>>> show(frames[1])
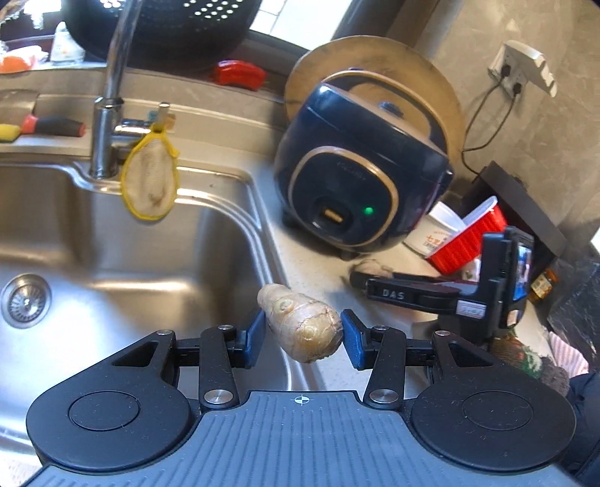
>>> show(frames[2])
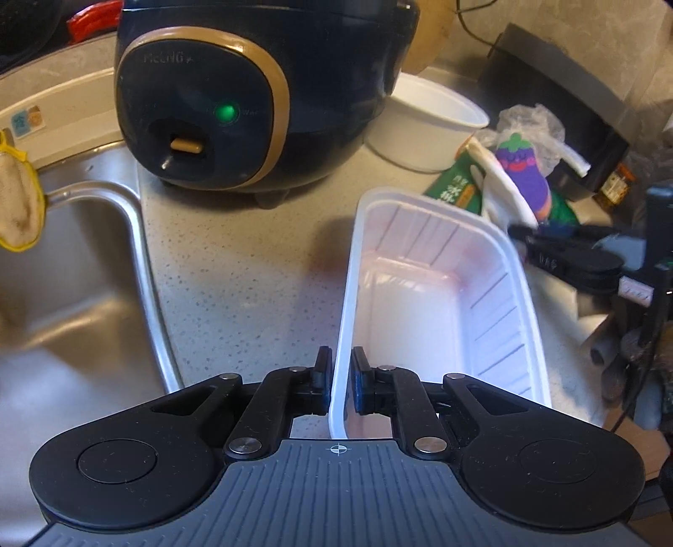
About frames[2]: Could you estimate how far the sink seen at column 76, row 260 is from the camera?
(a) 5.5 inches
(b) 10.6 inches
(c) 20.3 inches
b
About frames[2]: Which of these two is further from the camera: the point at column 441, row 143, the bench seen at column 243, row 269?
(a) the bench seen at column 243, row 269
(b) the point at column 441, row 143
b
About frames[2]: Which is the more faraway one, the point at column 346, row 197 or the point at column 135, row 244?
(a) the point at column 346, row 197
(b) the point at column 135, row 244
a
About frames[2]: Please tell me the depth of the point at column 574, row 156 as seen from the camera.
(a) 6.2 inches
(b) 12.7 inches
b
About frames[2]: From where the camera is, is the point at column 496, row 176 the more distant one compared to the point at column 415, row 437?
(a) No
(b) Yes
b
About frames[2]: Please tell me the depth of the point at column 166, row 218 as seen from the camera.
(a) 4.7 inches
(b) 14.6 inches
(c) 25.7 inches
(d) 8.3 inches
d
